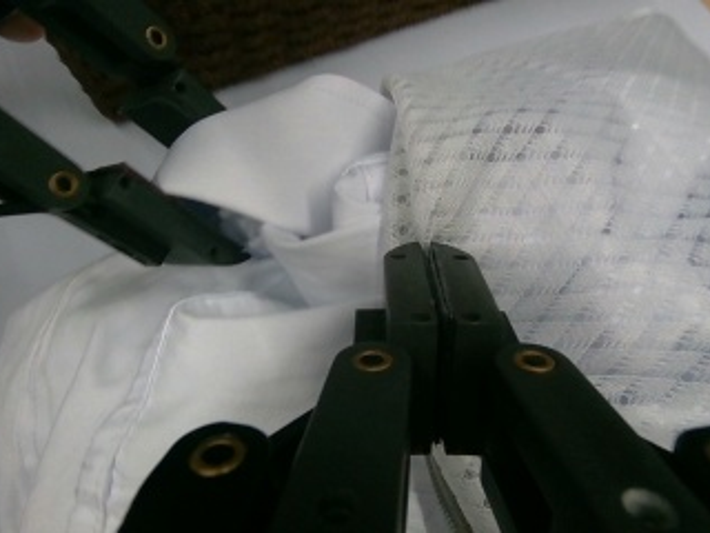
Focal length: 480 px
The spot at pixel (45, 69) and the spot at pixel (482, 443) differ in depth, and the closer of them is the spot at pixel (482, 443).
Between the spot at pixel (271, 89) and the spot at pixel (666, 471), the one closer to the camera is the spot at pixel (666, 471).
Along the camera's viewing axis, the spot at pixel (451, 423) is 8.0 centimeters out.
The spot at pixel (45, 69) lies at a distance from the spot at pixel (666, 471) of about 31.5 centimeters.
The range from the camera to the spot at pixel (471, 338) is 7.7 centimeters.
The estimated depth of the spot at pixel (309, 61) from the camera is 27.6 centimeters.
